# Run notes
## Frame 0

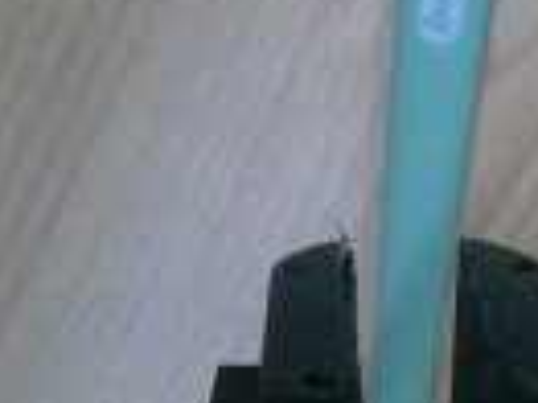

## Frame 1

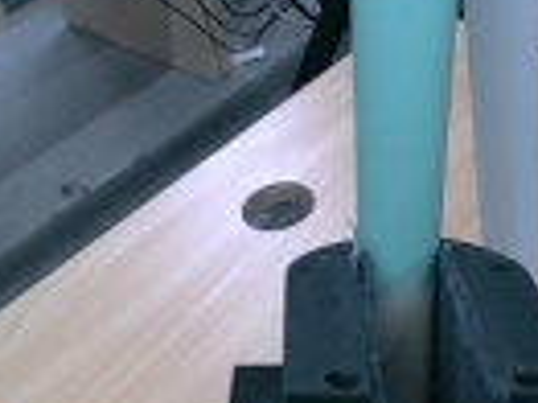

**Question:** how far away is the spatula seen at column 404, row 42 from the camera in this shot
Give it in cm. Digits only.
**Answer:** 8.5

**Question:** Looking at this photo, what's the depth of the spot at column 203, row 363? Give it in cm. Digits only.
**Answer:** 50.2

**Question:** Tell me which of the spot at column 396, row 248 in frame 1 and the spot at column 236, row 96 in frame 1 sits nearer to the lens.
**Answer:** spot at column 396, row 248 in frame 1

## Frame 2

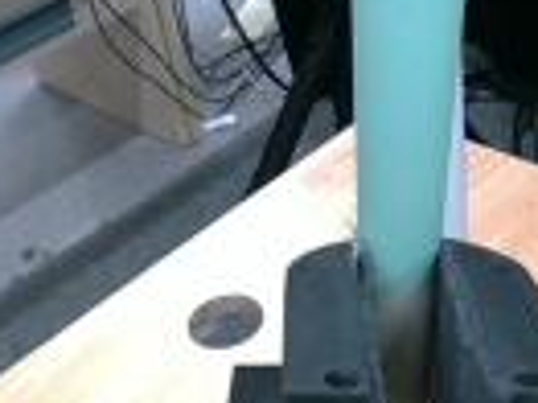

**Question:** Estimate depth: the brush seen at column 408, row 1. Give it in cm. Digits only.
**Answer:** 8.2

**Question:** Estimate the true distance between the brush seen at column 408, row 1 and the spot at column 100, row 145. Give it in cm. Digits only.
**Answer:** 198.5

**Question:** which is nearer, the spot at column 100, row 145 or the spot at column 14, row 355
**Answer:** spot at column 14, row 355

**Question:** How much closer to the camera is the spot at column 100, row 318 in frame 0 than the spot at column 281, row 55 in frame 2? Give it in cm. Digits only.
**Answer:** 202.9

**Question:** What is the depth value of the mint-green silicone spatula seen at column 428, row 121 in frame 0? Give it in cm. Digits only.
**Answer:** 14.3

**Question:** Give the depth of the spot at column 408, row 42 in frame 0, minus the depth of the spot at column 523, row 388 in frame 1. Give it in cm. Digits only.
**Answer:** 7.2

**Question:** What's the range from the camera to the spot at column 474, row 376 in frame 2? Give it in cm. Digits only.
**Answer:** 8.1

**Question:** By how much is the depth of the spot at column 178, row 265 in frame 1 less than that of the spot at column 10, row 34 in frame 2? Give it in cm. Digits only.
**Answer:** 102.0

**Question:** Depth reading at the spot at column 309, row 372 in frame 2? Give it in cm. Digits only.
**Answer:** 7.7

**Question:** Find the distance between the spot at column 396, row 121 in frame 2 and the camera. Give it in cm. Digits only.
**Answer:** 8.9

